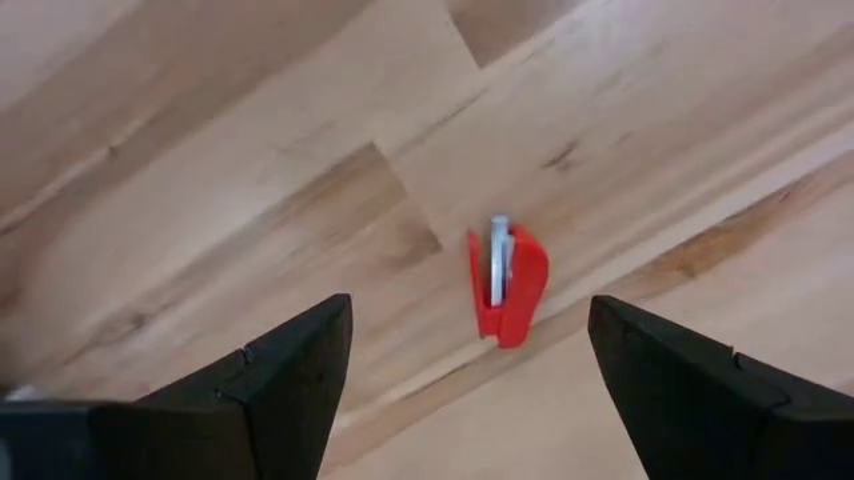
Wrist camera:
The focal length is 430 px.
Q1. Estimate the small red stapler's real width, not how big it looks in the image. (Unit: mm) Reply in plain English.
A1. The physical width of the small red stapler comes out to 26 mm.

Q2. What's the end-to-end length of the small red stapler in mm? Reply in plain English.
A2. The physical length of the small red stapler comes to roughly 45 mm.

Q3. From where this photo was taken, how far away is the small red stapler in mm? Reply in plain English.
A3. The small red stapler appears at a camera distance of 143 mm.

